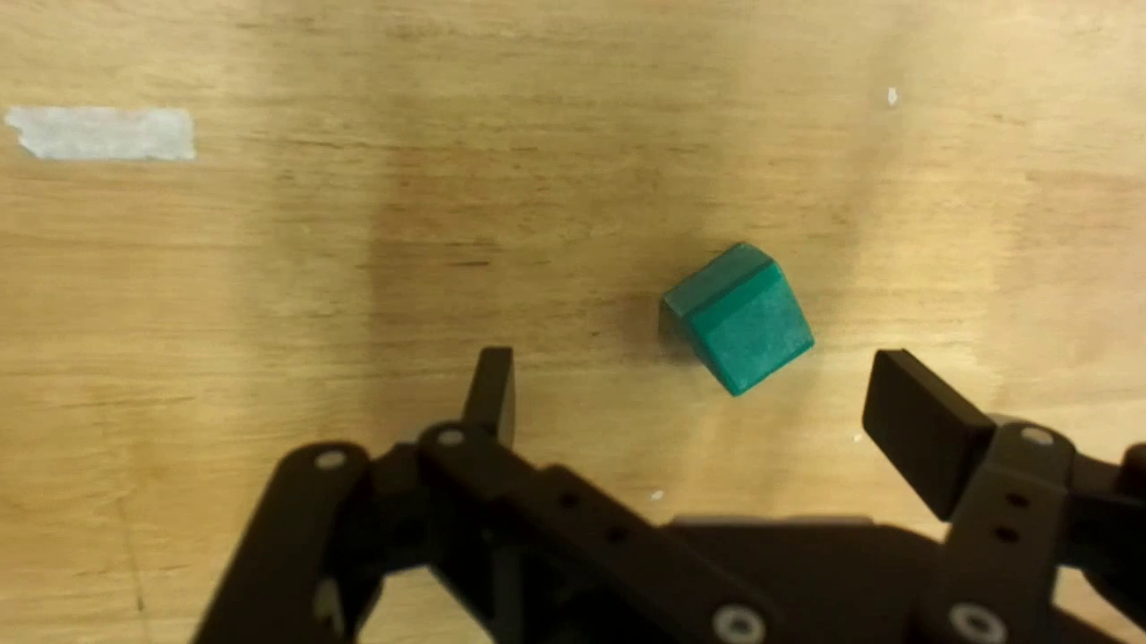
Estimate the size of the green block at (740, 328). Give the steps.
Actual size: about 4.0 cm
Endpoints: (701, 269), (771, 373)
Apparent size = sqrt((771 - 701)^2 + (373 - 269)^2) = 125 px
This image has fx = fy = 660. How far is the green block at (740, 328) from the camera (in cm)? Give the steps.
Distance from the camera = focal length * actual size / apparent size = 660 * 4.0 / 125 = 21.1 cm
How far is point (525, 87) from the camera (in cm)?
18.5
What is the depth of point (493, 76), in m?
0.18
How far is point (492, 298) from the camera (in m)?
0.21
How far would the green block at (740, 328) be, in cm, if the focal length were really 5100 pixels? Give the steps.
Distance from the camera = focal length * actual size / apparent size = 5100 * 4.0 / 125 = 163.2 cm
